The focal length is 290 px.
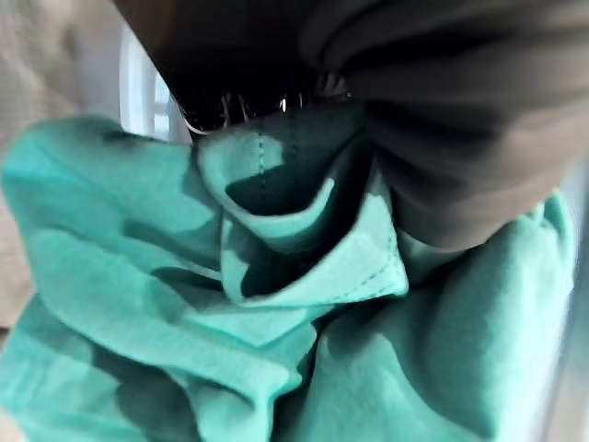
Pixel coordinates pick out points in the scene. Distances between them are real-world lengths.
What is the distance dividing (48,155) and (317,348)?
85 mm

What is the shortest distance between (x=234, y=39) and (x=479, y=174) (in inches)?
2.43

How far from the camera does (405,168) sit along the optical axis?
0.064m

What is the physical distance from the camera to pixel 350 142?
0.065 meters

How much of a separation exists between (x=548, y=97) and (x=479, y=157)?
0.015 metres

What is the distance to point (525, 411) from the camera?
66mm

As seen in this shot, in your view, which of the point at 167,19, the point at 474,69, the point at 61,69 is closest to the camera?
the point at 474,69

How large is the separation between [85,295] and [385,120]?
0.269 ft

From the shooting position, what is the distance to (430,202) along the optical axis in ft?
0.212

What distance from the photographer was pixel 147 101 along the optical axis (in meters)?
0.358

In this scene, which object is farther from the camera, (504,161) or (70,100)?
(70,100)

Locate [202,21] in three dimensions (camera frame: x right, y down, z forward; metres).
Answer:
(-0.022, -0.049, 0.065)

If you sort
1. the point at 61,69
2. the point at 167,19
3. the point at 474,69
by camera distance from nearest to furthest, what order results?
the point at 474,69
the point at 167,19
the point at 61,69

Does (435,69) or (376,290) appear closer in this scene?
(435,69)

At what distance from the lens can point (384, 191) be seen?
0.219 feet

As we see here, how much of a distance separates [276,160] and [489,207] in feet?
0.144

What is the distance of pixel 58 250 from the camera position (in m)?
0.068

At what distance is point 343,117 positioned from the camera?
74 mm

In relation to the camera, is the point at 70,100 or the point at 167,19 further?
the point at 70,100

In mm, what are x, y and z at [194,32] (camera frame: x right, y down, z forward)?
(-25, -48, 68)

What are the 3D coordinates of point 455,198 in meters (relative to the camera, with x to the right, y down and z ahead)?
(0.033, -0.008, 0.061)

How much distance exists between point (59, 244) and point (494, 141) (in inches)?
3.76

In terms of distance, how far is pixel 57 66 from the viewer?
0.441 m
